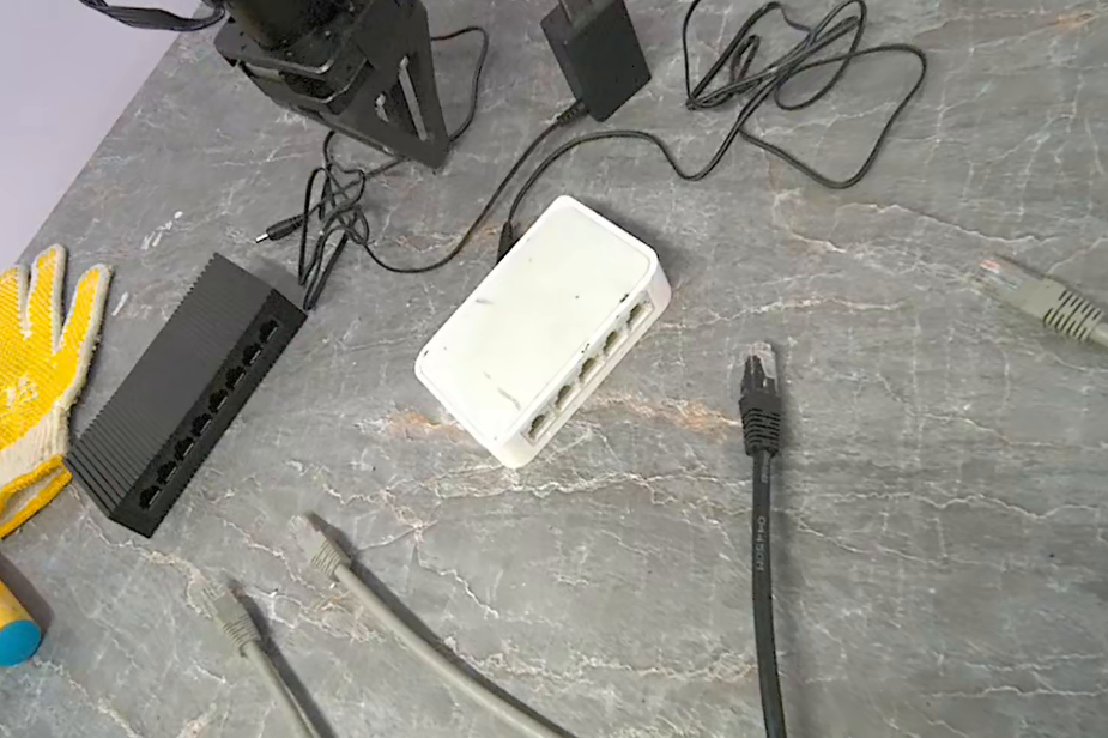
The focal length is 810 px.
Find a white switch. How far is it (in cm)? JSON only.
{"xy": [546, 318], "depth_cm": 34.3}
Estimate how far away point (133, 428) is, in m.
0.431
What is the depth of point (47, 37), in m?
0.643
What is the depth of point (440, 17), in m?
0.513
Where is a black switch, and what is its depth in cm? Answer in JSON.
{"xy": [191, 385], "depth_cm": 42.4}
